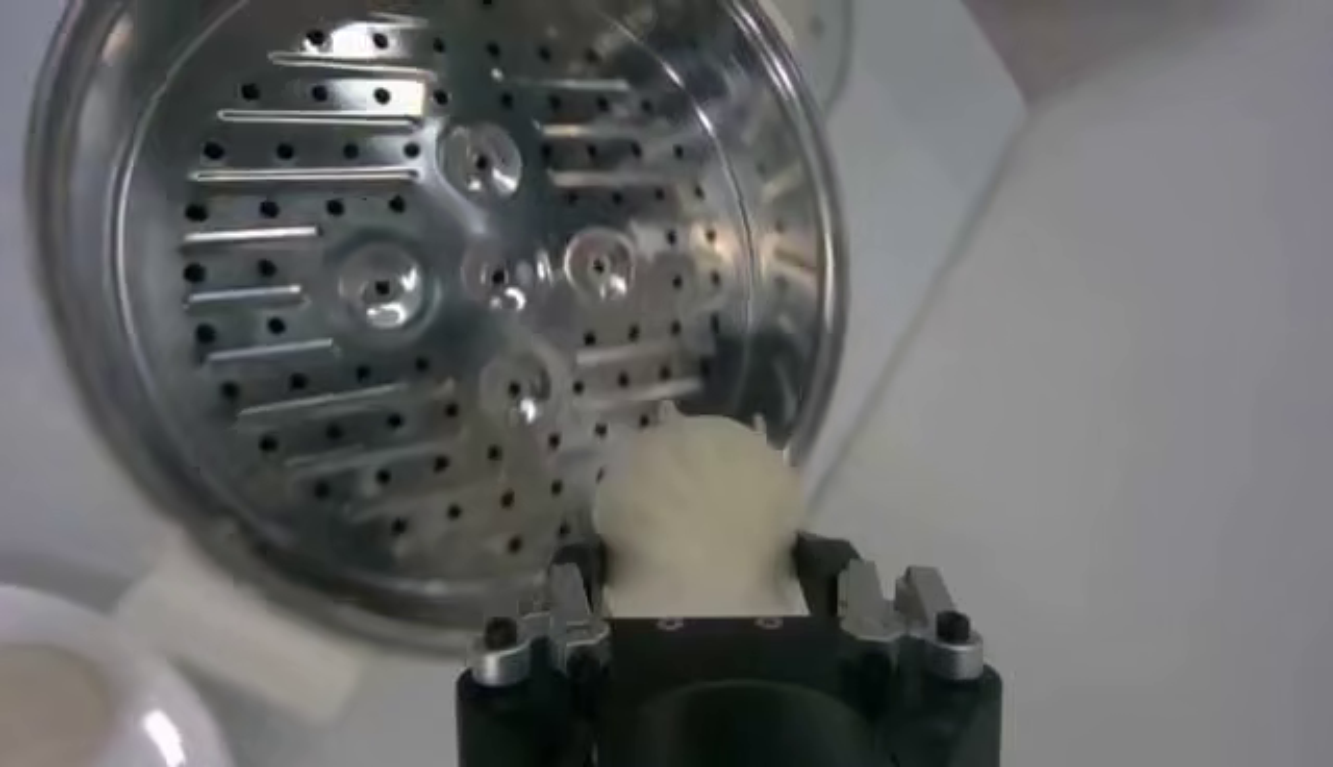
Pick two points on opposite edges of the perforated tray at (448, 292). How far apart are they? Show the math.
True size ≈ 31.0 cm
Edge pixels: (59, 324), (842, 324)
Apparent size = 842 − 59 = 783 px
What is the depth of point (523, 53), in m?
0.329
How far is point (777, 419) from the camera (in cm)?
35.5
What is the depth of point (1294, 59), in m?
0.515
